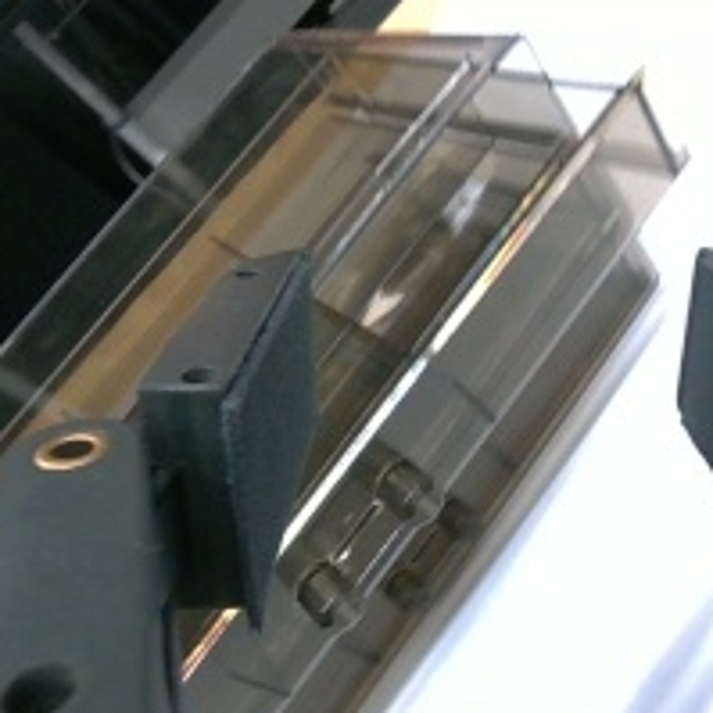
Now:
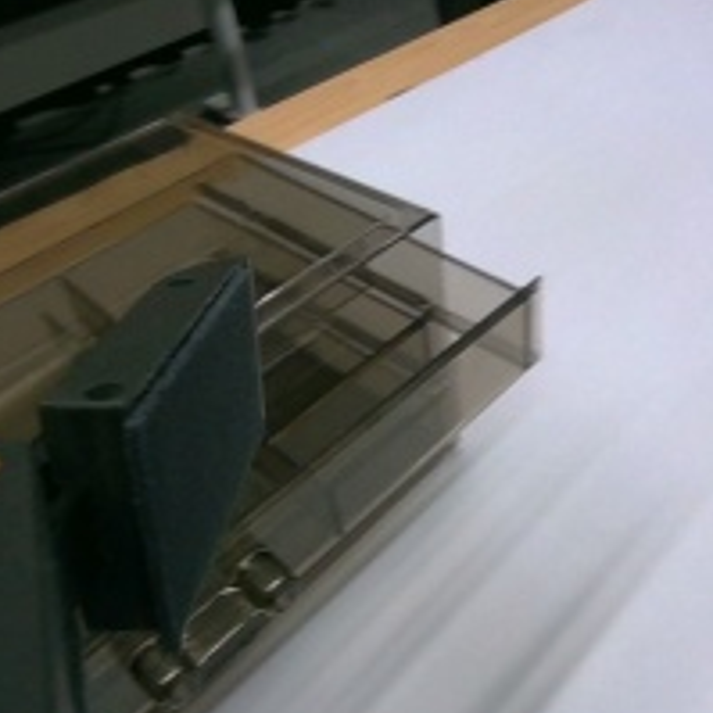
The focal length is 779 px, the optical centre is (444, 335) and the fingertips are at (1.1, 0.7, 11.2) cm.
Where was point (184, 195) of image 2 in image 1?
[317, 112]
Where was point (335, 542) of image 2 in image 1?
[492, 427]
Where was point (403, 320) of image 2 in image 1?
[538, 163]
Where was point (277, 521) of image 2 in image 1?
[405, 423]
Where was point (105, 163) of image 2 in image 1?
[232, 108]
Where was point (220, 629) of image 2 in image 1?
[376, 545]
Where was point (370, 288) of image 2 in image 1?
[496, 140]
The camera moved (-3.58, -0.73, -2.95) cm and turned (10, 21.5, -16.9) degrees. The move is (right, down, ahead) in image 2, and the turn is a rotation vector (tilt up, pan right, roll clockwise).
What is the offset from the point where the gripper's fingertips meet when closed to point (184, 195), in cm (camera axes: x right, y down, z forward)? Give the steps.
Match in image 1: (317, 112)
Lens distortion: small
With the camera's turn undone = (317, 112) rotated by (-10, -21.5, 16.9) degrees = (59, 160)
Parallax in x = 59 - 184 = -125 px
Pixels from centre = 59 - 444 = -385 px
Depth = (focal length × move right - pixels from centre × move ahead) / parallax = (779 × (-3.58) - (-385) × (-2.95)) / (-125) = (-2788.82 - 1135.75) / (-125) = -3924.57 / (-125) = 31.4 cm
Right of the camera = (x - centre x) × depth / focal length = (184 - 444) × 31.4 / 779 = -10.5 cm
Down from the camera = (y - centre y) × depth / focal length = (195 - 335) × 31.4 / 779 = -5.6 cm
Offset = (right, down, depth) - fingertips = (-10.5, -5.6, 31.4) - (1.1, 0.7, 11.2) = (-11.6, -6.3, 20.2) cm
Between the fingers? no
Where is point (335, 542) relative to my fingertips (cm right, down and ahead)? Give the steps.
Match in image 1: (492, 427)
Lens distortion: small
With the camera's turn undone = (492, 427) rotated by (-10, -21.5, 16.9) degrees = (137, 543)
Parallax in x = 137 - 335 = -198 px
Pixels from centre = 137 - 444 = -307 px
Depth = (focal length × move right - pixels from centre × move ahead) / parallax = (779 × (-3.58) - (-307) × (-2.95)) / (-198) = (-2788.82 - 905.65) / (-198) = -3694.47 / (-198) = 18.7 cm
Right of the camera = (x - centre x) × depth / focal length = (335 - 444) × 18.7 / 779 = -2.6 cm
Down from the camera = (y - centre y) × depth / focal length = (542 - 335) × 18.7 / 779 = 5.0 cm
Offset = (right, down, depth) - fingertips = (-2.6, 5.0, 18.7) - (1.1, 0.7, 11.2) = (-3.7, 4.3, 7.5) cm
Between the fingers? no
